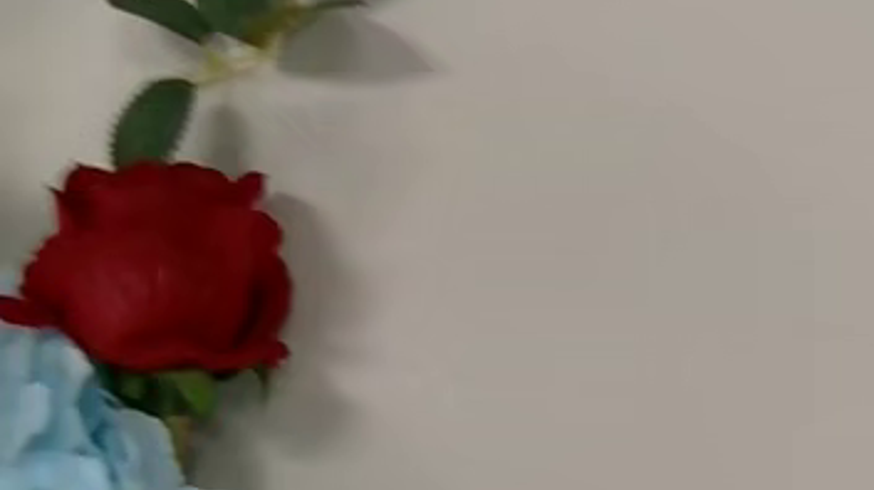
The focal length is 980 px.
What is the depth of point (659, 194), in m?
0.272
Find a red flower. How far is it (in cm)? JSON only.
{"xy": [142, 266], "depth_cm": 27.3}
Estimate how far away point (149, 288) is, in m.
0.276
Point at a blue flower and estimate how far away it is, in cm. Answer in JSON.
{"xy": [68, 468], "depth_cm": 27.3}
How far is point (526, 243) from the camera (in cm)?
28.7
